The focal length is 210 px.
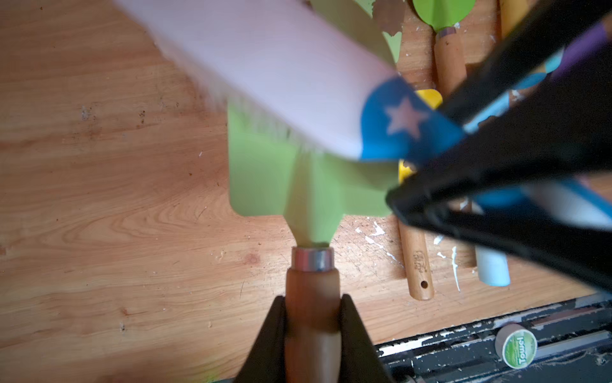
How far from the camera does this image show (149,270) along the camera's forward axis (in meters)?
0.21

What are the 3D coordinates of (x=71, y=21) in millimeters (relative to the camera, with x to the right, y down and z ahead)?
(-208, -134, 187)

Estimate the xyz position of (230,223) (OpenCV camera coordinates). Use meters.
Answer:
(-0.078, 0.036, 0.215)

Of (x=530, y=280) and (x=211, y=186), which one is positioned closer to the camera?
(x=211, y=186)

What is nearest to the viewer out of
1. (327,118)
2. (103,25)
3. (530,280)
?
(327,118)

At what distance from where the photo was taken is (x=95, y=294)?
0.678ft

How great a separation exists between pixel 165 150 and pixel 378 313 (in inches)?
10.71

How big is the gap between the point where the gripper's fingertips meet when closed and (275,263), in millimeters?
134

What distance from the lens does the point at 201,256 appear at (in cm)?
21.4

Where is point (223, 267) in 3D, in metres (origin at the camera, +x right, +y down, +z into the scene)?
(-0.087, 0.078, 0.217)

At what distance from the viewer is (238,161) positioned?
0.08 metres

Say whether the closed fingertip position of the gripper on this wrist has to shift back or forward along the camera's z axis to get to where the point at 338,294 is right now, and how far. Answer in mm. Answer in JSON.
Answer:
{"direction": "back", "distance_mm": 21}

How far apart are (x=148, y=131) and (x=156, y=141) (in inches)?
0.42

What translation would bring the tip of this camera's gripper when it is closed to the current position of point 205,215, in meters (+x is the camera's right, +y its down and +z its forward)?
(-0.103, -0.022, 0.116)

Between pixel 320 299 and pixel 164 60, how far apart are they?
0.23m

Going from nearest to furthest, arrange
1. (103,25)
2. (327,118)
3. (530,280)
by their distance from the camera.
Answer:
(327,118) < (103,25) < (530,280)

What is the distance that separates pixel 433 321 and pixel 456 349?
0.165 feet

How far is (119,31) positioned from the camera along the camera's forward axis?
0.628 ft

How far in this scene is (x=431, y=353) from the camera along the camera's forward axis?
0.25 metres

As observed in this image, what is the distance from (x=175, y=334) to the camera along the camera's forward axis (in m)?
0.22

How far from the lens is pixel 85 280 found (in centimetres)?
20.5

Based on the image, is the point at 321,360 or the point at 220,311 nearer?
the point at 321,360

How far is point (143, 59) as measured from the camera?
195 mm

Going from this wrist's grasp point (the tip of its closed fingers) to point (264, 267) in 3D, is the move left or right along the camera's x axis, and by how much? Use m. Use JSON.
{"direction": "left", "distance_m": 0.046}

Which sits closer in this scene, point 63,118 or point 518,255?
point 518,255

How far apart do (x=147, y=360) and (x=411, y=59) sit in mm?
394

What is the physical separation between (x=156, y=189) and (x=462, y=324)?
1.181 feet
